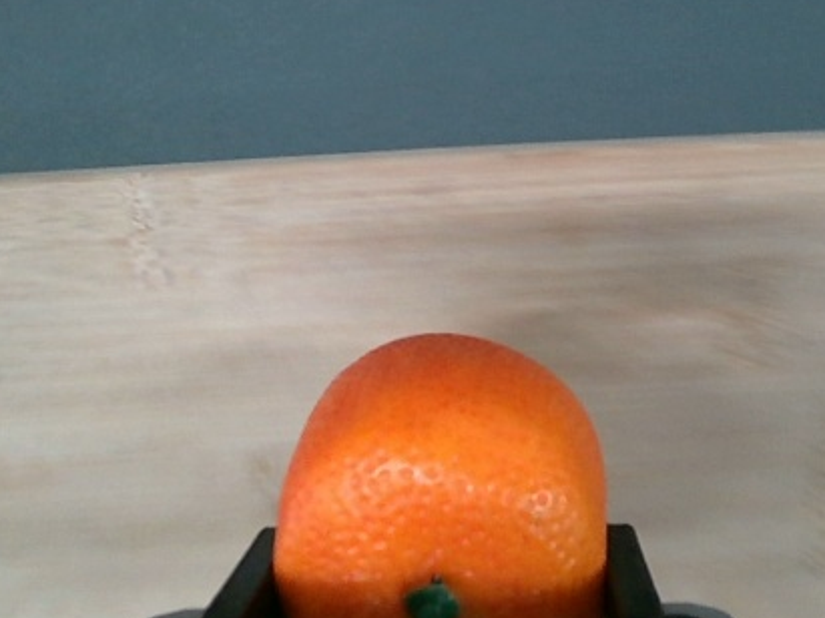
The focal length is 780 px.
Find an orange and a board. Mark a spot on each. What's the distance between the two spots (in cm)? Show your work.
Orange: pixel (440, 552), depth ≈ 12.2 cm
Board: pixel (111, 344), depth ≈ 24.1 cm
Gap in the image plane ≈ 11.5 cm
Depth gap = 24.1 - 12.2 = 11.9 cm
Distance = √(gap in the image plane² + depth gap²) = √(11.5² + 11.9²) = 16.5 cm
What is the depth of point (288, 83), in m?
0.229
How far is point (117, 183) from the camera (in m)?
0.226
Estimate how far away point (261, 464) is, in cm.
25.5
